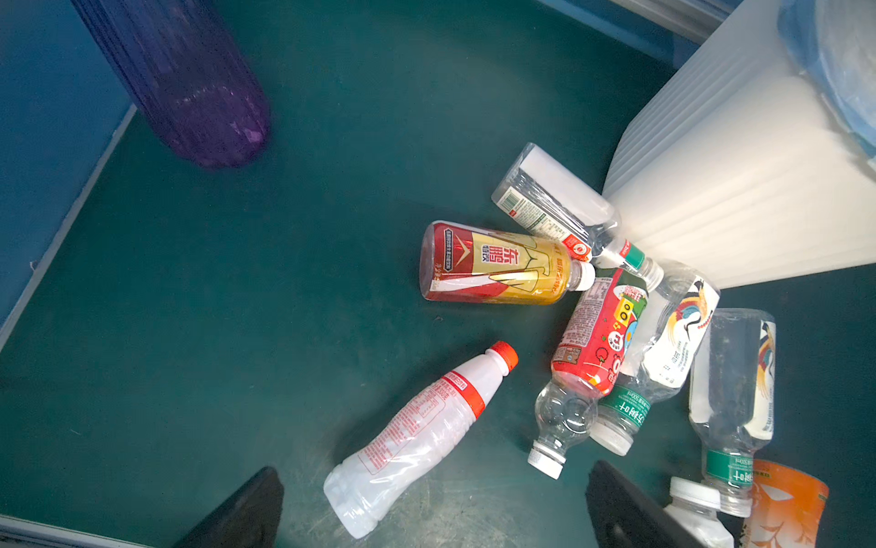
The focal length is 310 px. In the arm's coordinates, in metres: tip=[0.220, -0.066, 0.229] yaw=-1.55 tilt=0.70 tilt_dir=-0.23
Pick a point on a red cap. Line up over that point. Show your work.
Red cap: pixel (505, 353)
Where the gripper would land: (384, 398)
Offset right in the image ≈ 0.116 m
Offset up in the image ≈ 0.039 m
Image right, in the arm's axes = (cos(yaw), sin(yaw)) = (cos(-1.55), sin(-1.55)) = (0.021, -1.000)
Image up, in the arm's axes = (-sin(yaw), cos(yaw)) = (1.000, 0.021)
Move = offset right * image right + offset up * image up = 0.116 * (0.021, -1.000) + 0.039 * (1.000, 0.021) = (0.041, -0.115) m
New position = tip + move = (0.220, -0.066) + (0.041, -0.115) = (0.261, -0.181) m
Length of the move = sqrt(0.041^2 + (-0.115)^2) = 0.122 m
Lined up already (within 0.02 m)? 0.122 >= 0.02, so no
